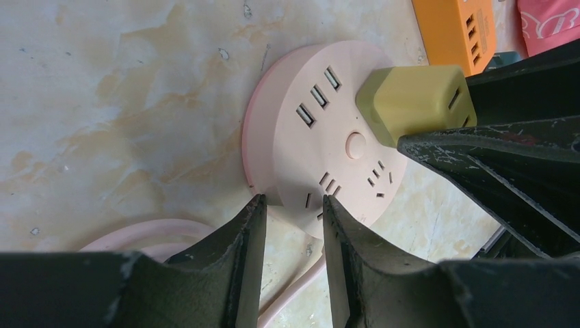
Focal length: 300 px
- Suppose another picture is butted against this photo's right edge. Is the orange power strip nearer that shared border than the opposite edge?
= yes
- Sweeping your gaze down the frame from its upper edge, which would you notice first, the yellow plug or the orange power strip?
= the orange power strip
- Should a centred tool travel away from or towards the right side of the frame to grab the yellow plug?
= towards
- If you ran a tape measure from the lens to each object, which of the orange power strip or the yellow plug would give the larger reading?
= the orange power strip
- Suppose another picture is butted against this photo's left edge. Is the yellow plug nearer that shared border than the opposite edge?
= no
